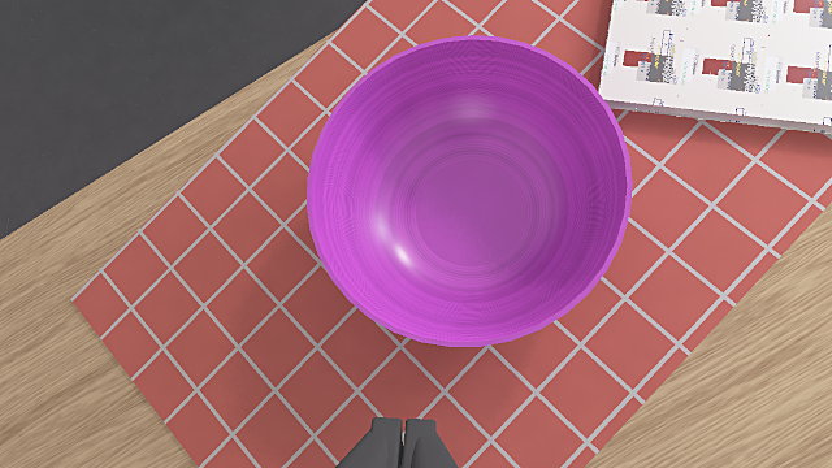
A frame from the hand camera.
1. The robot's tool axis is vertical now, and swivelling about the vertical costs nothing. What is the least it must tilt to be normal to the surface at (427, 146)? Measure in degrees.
36 degrees
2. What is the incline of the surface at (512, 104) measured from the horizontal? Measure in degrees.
51 degrees
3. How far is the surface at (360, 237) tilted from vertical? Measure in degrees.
38 degrees
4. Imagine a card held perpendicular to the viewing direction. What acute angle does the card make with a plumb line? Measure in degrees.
74 degrees
